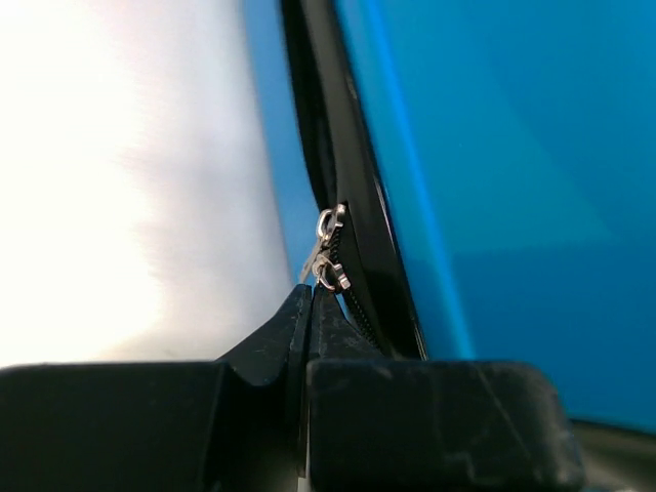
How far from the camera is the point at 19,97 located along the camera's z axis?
0.208m

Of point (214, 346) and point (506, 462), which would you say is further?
point (214, 346)

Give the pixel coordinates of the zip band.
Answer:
(344,174)

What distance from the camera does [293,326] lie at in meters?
0.105

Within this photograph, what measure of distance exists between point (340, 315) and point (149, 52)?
220mm

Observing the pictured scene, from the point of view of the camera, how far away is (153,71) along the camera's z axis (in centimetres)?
24.4

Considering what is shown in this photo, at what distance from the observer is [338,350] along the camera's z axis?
3.44 inches

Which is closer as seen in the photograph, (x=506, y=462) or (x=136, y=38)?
(x=506, y=462)

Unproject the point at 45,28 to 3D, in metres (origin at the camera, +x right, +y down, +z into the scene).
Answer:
(-0.157, -0.113, 0.219)

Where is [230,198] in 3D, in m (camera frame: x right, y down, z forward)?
(-0.065, -0.025, 0.250)

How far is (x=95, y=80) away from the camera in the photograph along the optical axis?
0.745ft

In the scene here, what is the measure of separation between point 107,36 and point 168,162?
7.9 cm

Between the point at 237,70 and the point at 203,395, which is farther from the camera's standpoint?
the point at 237,70

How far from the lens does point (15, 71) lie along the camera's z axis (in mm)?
209

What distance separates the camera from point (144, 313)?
0.705ft

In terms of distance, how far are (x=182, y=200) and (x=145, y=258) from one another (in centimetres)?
4.1

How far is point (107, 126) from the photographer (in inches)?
8.93

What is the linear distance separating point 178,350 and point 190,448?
198 mm
